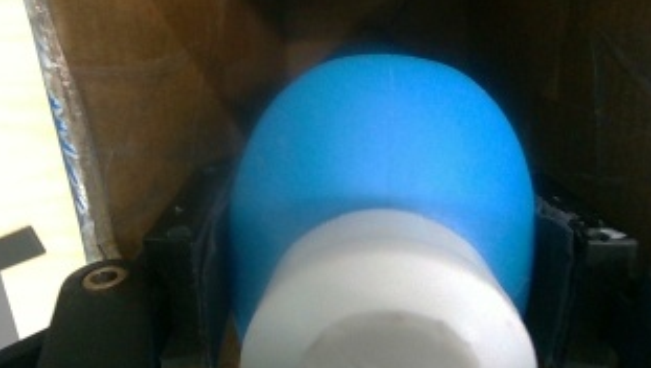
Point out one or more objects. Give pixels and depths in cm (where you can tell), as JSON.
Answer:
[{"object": "white cap", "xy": [388, 320]}, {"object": "blue bottle", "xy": [384, 185], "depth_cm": 7.2}]

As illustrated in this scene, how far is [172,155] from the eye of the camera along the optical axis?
8.3 centimetres

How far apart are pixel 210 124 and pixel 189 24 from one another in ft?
0.09

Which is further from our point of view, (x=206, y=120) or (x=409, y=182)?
(x=206, y=120)

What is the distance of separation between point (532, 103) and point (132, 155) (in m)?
0.09

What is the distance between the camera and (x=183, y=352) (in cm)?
7.7

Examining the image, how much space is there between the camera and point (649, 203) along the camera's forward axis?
6.3cm

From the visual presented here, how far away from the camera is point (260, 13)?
173 mm

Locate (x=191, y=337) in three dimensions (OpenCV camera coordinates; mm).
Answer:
(-22, 25, 76)

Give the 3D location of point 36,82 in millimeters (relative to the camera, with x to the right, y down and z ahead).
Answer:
(-164, -58, 248)

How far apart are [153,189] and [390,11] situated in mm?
172

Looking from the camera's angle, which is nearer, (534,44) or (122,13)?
(122,13)

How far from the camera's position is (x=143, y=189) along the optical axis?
73 millimetres

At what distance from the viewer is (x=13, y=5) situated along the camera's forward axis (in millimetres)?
235

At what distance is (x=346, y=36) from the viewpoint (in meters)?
0.22

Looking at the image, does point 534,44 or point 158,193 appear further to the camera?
point 534,44

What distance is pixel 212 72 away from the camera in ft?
0.41
